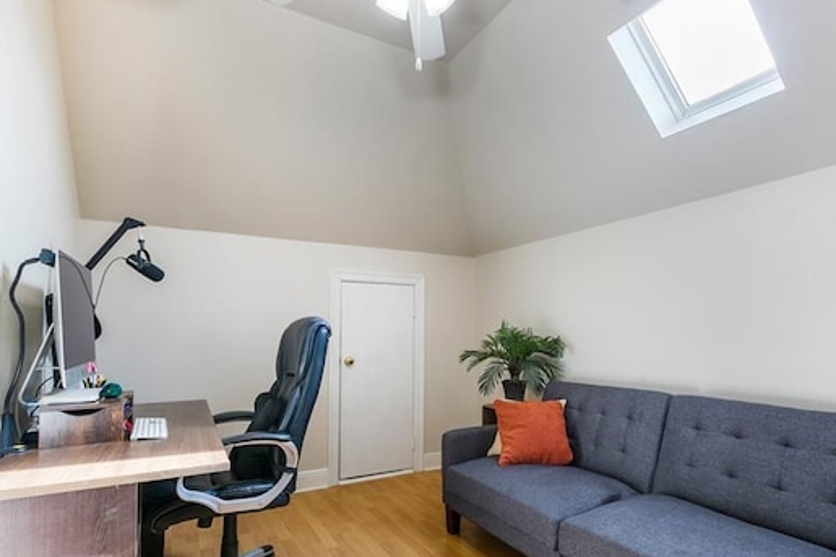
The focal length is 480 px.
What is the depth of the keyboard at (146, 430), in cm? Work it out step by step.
Edges: (131, 431), (168, 431)
Actual size ≈ 14.9 cm
Size in the image = 168 - 131 = 37 px
Depth = focal length * actual size / size in the image = 480 * 14.9 / 37 = 193.3 cm
